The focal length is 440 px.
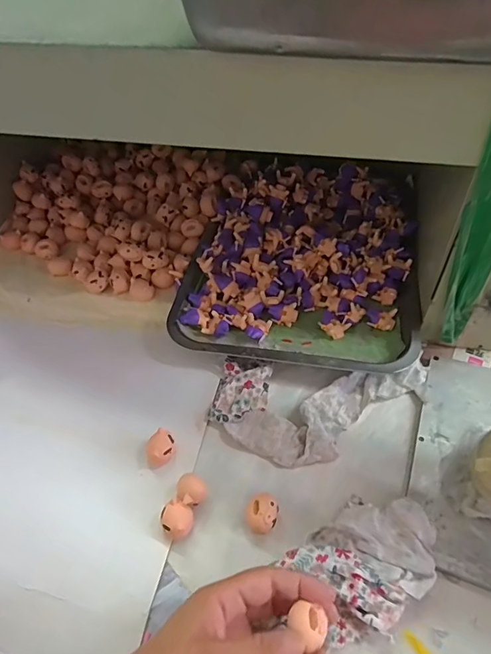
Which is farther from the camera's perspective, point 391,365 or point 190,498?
point 391,365

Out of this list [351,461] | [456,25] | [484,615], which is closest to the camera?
[456,25]

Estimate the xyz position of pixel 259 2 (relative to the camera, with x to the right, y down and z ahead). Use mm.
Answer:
(8, -189, 257)

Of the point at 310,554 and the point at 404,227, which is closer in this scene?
the point at 310,554

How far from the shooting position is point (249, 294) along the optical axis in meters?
0.489

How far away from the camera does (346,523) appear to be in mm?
352

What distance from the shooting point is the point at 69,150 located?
2.061 feet

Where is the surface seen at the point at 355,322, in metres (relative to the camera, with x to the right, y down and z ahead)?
(0.119, -0.005, 0.477)

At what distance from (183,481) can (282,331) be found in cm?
18.7

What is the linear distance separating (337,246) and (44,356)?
35.1 cm

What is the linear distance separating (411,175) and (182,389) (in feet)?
1.423

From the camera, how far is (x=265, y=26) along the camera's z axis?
26.8 cm

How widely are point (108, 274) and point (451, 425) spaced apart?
0.400 metres

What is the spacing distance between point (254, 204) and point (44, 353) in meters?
0.303

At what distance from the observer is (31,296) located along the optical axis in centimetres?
53.5

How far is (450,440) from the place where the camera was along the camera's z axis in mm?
400

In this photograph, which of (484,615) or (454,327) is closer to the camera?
(484,615)

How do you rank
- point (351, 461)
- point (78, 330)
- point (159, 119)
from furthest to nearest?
point (159, 119) > point (78, 330) > point (351, 461)

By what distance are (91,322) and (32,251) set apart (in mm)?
145

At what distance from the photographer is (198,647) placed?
25.4 centimetres

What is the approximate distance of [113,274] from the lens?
1.712 ft

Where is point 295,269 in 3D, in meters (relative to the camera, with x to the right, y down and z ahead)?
(0.057, -0.065, 0.504)

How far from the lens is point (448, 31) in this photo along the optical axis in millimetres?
246
